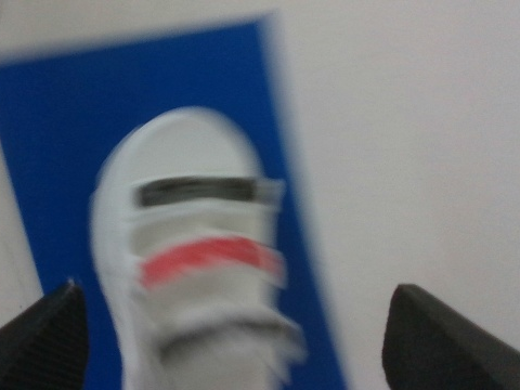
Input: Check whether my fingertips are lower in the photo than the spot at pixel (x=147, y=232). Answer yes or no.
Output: Yes.
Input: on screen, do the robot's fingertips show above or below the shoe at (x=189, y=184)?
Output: In the shot, the robot's fingertips are below the shoe at (x=189, y=184).
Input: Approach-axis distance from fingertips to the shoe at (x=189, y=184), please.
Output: 2.1 inches along the approach axis.
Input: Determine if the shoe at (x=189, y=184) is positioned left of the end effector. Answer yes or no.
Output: Yes.
